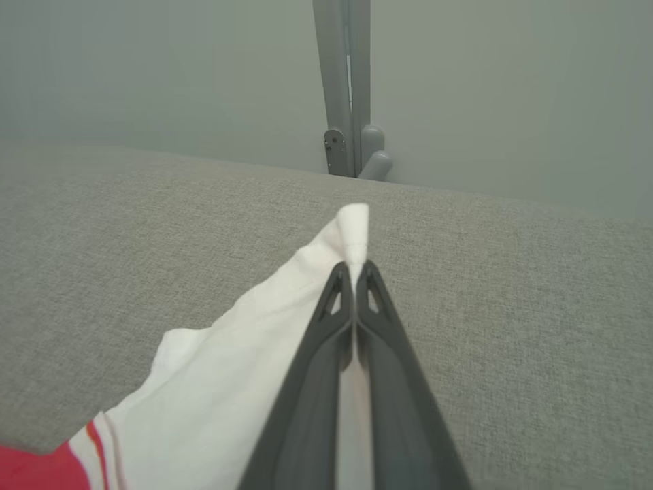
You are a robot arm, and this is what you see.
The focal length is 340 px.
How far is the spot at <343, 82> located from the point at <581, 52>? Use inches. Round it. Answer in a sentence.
The spot at <343, 82> and the point at <581, 52> sit about 12 inches from each other.

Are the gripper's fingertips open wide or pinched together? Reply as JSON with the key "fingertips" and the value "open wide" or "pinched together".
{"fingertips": "pinched together"}

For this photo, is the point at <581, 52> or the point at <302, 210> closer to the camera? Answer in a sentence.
Between the point at <581, 52> and the point at <302, 210>, the lens is nearest to the point at <302, 210>.

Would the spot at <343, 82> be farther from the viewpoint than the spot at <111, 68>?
No

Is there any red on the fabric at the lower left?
Yes, the fabric has red on it at the lower left.

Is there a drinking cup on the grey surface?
No, there is no drinking cup on the grey surface.

